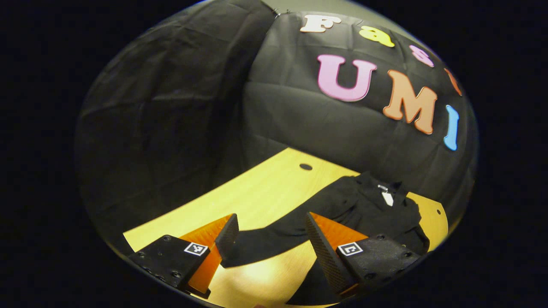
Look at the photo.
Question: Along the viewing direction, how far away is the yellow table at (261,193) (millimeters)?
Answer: about 316 millimeters

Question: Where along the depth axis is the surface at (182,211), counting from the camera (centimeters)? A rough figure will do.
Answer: about 21 centimeters

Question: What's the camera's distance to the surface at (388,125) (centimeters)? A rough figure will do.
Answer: about 45 centimeters

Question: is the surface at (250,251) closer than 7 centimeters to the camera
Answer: no

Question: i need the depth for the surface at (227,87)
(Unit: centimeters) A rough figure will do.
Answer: about 62 centimeters

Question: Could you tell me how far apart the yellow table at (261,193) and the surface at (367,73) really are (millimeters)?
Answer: about 748 millimeters

